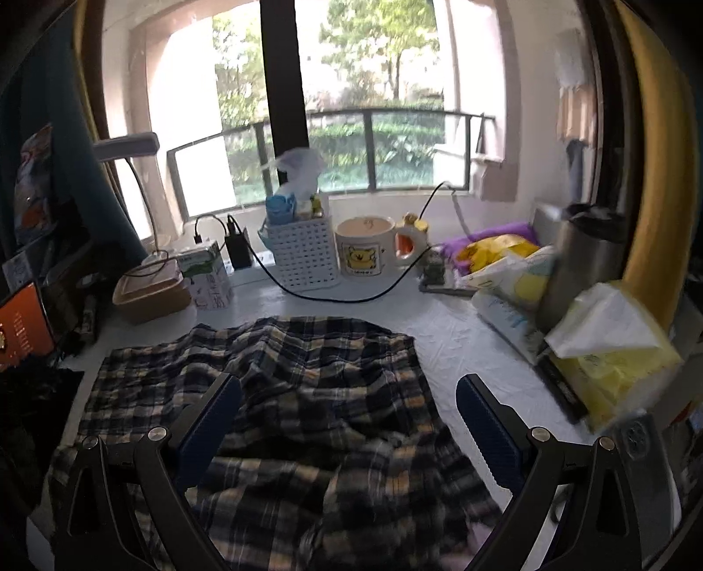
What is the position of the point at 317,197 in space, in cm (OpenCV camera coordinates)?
(-5.0, -16.0, 39.8)

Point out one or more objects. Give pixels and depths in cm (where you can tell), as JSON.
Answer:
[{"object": "worktop", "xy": [462, 347], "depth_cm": 29.1}, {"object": "mug", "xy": [367, 248], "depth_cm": 39.9}, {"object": "white perforated basket", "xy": [303, 255], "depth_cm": 39.7}, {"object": "tissue pack", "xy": [611, 352]}, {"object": "pants", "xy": [308, 387]}]

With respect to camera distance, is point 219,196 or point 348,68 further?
point 219,196

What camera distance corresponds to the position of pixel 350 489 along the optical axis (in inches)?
5.20

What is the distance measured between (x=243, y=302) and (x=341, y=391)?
0.255 metres

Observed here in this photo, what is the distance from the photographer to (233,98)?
1.400 m

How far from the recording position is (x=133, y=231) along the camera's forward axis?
1.365 feet

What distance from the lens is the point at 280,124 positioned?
15.57 inches

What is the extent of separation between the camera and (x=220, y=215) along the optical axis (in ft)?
6.361

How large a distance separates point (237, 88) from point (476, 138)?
184.1 cm

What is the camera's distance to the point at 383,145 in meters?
1.716

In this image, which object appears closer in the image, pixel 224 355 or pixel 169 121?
pixel 224 355

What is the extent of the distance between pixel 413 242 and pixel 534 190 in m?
1.993

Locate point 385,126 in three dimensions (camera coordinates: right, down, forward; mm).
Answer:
(262, -1238, 1623)

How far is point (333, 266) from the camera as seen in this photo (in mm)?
411

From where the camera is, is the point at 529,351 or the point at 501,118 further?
the point at 501,118

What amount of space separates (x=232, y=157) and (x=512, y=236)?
1975mm

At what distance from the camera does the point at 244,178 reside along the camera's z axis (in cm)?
178.4
